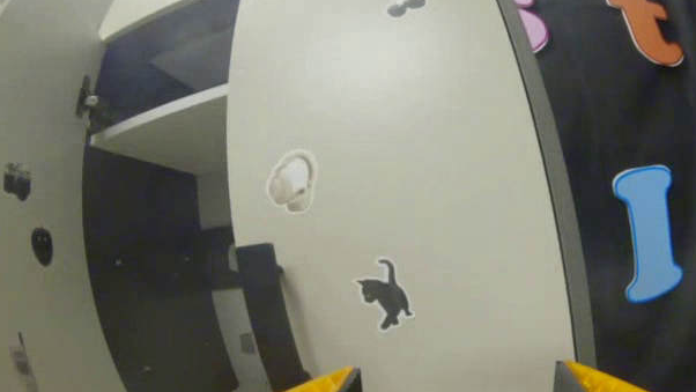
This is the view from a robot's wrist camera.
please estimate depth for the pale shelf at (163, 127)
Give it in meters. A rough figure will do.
I'd say 0.41 m.

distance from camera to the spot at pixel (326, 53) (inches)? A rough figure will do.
Close to 12 in.

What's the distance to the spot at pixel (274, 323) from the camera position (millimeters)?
About 224 mm from the camera.

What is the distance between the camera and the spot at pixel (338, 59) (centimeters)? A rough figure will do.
Depth: 29 cm.

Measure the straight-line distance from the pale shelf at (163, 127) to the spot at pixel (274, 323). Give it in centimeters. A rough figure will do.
It comes to 32 cm.

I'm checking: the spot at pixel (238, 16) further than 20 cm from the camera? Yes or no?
yes

